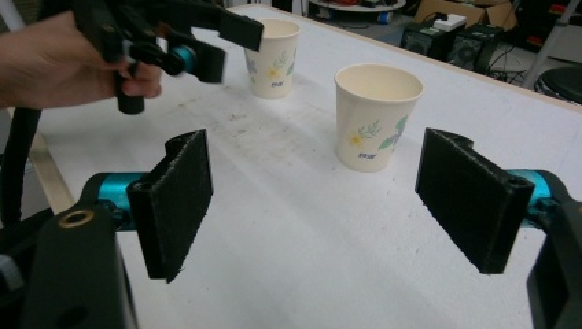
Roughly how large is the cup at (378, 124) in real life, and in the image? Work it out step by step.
Actual size: about 9.6 cm
Edges: (378, 65), (378, 169)
Apparent size = 169 - 65 = 104 px
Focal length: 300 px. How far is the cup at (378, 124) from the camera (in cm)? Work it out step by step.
Distance from the camera = focal length * actual size / apparent size = 300 * 9.6 / 104 = 27.7 cm
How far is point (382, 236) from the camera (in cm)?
22.8
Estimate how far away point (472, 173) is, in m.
0.08
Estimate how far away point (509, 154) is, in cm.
30.7
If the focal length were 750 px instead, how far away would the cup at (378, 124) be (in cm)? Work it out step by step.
Distance from the camera = focal length * actual size / apparent size = 750 * 9.6 / 104 = 69.2 cm
